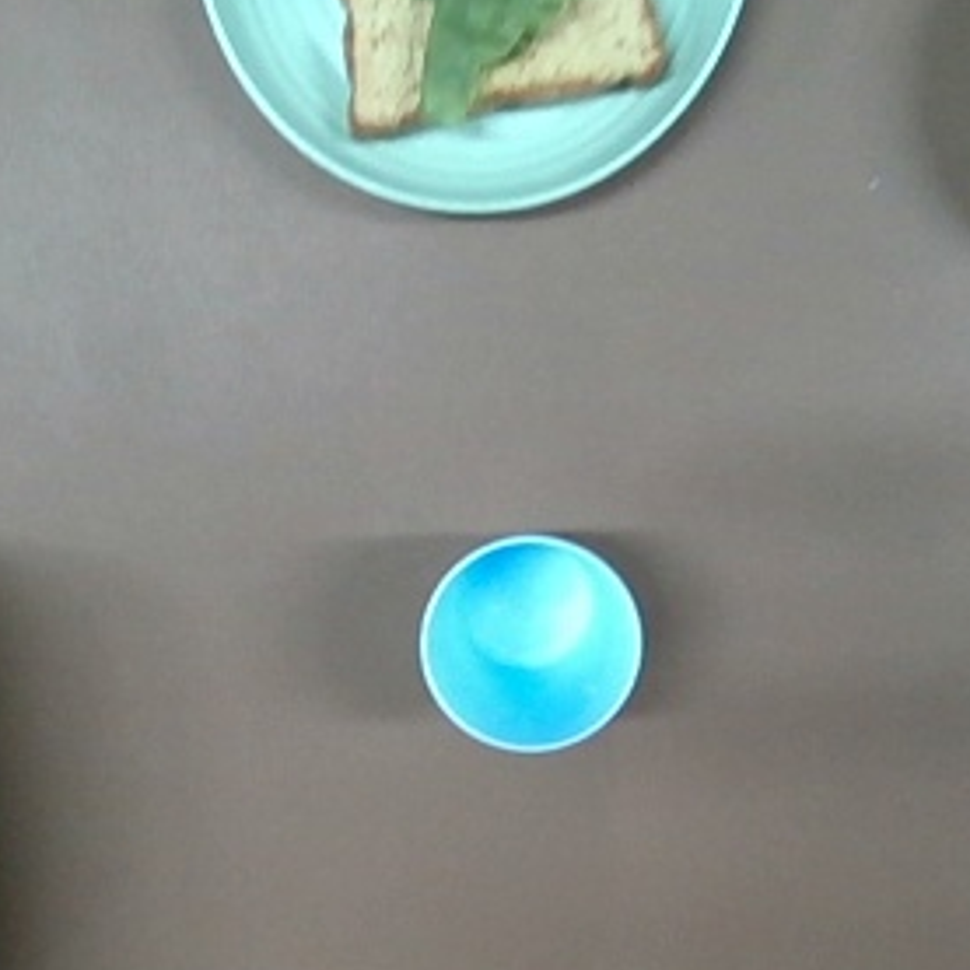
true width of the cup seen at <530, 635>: 8.4 centimeters
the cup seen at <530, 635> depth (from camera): 55.1 centimeters
